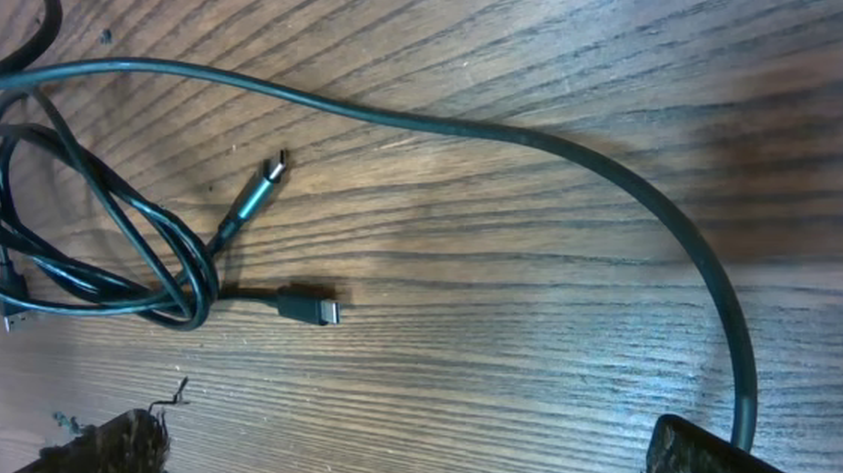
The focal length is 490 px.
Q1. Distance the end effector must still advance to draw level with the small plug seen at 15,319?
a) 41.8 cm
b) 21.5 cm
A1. b

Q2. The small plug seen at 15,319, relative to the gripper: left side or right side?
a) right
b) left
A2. b

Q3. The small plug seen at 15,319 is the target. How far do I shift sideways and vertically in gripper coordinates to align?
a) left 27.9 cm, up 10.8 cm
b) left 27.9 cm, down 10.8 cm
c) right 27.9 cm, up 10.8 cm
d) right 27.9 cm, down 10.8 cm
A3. b

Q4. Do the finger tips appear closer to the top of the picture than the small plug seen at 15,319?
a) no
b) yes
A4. a

